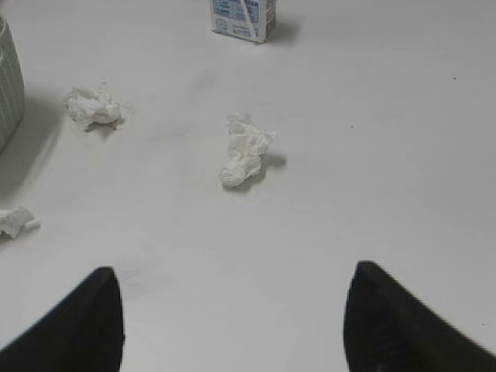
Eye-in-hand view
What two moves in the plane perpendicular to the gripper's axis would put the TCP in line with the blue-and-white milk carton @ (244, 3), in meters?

right by 0.016 m and up by 0.041 m

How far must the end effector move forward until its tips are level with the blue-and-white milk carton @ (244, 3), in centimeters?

42.0 cm

